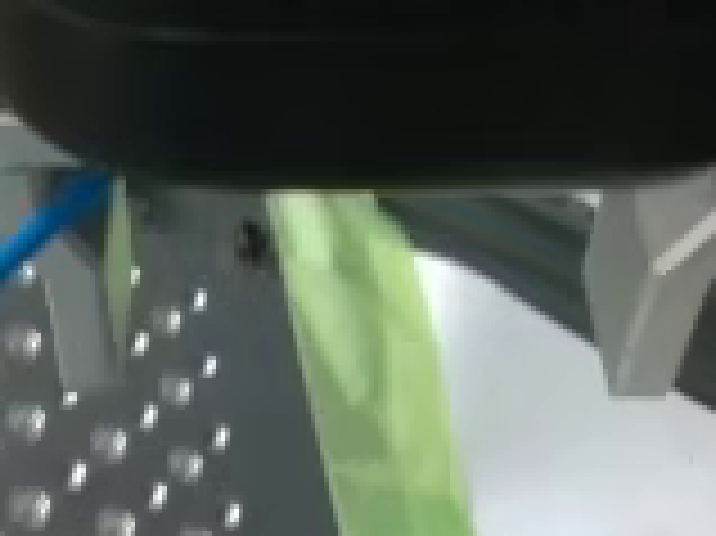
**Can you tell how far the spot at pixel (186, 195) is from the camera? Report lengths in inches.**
14.0 in

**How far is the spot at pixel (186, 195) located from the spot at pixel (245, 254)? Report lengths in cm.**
2.2 cm

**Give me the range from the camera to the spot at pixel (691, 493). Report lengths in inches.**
17.8 in

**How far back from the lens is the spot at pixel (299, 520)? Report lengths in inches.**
12.2 in

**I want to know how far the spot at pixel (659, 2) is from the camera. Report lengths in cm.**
8.4 cm

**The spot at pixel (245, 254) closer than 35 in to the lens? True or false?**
True

